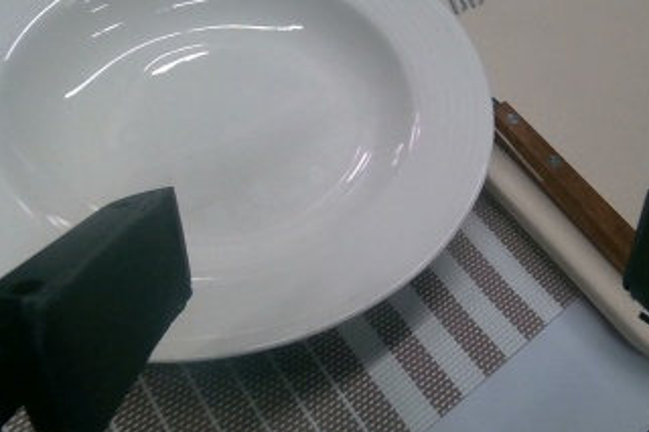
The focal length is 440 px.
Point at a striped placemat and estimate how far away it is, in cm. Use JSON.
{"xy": [299, 414], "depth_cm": 14.6}
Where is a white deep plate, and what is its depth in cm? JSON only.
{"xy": [297, 108], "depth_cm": 19.7}
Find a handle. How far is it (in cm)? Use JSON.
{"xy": [583, 205], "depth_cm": 18.6}
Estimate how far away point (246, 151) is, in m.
0.184
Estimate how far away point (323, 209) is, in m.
0.175
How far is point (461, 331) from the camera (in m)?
0.168
